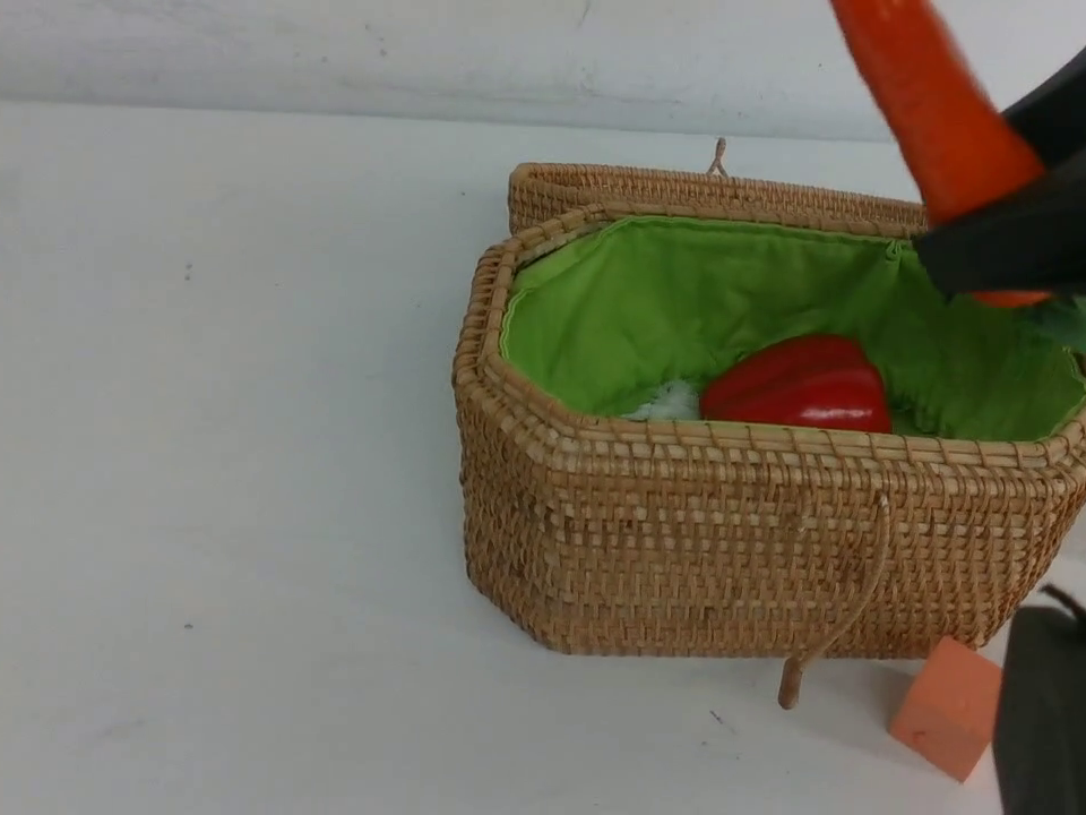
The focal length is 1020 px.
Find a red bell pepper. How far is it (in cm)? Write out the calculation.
Position in the image: (806, 383)
Opposite edges: (724, 373), (883, 386)
Span in the image = √((883 - 724)² + (386 - 373)²) = 160 px
Physical span ≈ 7.6 cm
Distance from the camera = focal length · physical span / span in the image = 1020 · 7.6 / 160 = 48.5 cm
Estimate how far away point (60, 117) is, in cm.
69.2
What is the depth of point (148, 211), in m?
0.630
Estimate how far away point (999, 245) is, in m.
0.300
